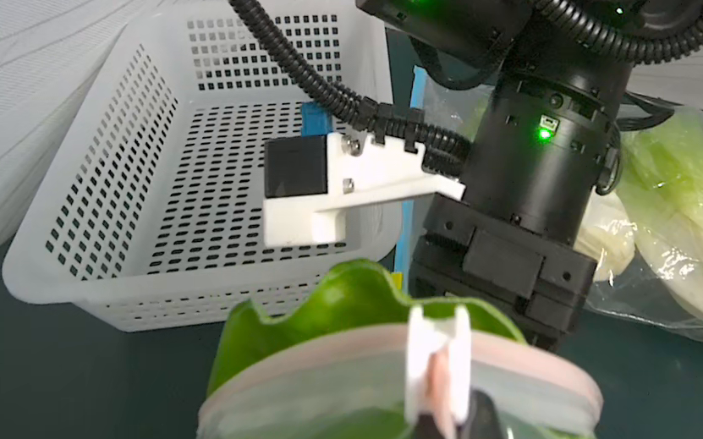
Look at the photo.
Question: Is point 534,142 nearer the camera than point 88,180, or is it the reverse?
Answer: point 534,142

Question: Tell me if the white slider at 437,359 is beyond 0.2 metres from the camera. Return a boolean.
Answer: False

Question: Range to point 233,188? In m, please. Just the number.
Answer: 0.599

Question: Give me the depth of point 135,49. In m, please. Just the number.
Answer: 0.623

